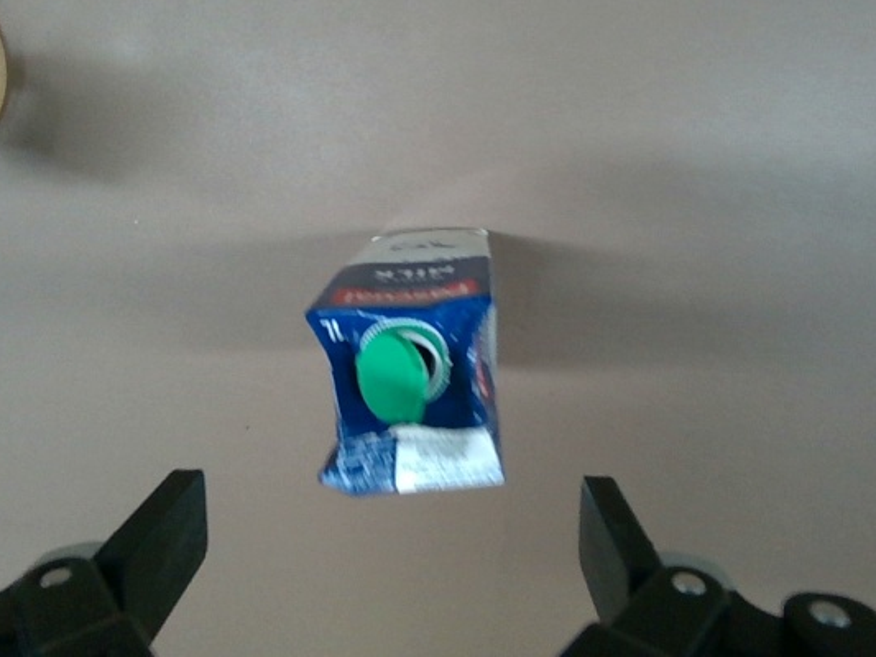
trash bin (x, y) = No trash bin visible.
